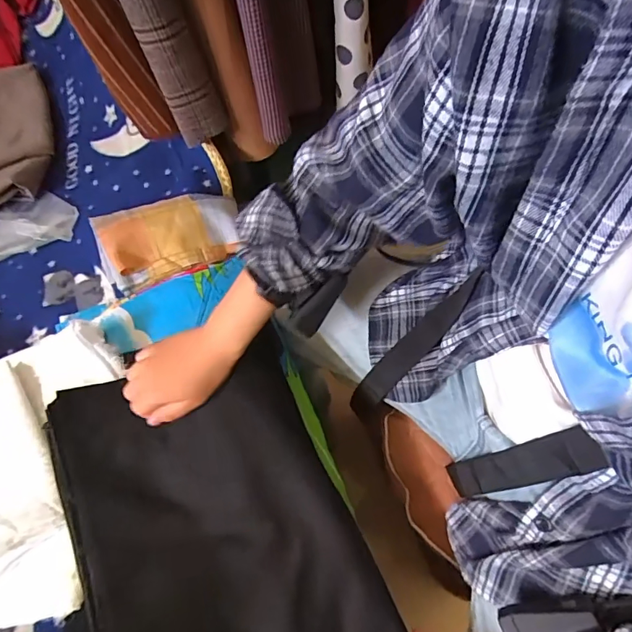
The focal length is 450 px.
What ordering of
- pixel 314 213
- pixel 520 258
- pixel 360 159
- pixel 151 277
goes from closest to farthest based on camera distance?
pixel 520 258 < pixel 360 159 < pixel 314 213 < pixel 151 277

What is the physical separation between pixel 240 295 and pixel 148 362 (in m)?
0.13

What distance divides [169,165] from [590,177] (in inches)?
23.61

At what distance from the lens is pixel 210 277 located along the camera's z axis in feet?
1.86

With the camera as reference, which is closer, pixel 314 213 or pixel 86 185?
pixel 314 213

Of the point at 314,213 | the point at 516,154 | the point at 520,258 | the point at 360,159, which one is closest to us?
the point at 516,154

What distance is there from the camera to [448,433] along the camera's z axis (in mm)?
472

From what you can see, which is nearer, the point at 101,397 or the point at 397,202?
the point at 397,202

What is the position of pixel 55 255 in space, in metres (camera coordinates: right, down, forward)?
(-0.366, -0.086, 0.638)

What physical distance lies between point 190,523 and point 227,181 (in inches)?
18.00

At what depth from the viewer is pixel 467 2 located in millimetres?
205

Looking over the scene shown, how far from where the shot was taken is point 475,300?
0.40 meters

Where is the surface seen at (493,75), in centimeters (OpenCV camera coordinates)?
(8.4, -11.3, 21.4)

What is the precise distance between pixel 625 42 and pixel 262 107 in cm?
53.0

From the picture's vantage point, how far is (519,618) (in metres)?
0.35

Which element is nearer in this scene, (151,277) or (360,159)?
(360,159)

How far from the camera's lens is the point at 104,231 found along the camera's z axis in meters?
0.57

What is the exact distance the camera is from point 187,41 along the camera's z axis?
528 millimetres

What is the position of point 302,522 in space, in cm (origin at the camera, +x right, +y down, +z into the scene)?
(-1.3, 19.5, 42.9)

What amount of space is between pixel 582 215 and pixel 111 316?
504 millimetres

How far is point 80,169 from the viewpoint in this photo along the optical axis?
0.70m

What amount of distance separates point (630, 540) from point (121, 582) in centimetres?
39.5

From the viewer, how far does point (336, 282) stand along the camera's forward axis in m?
0.44
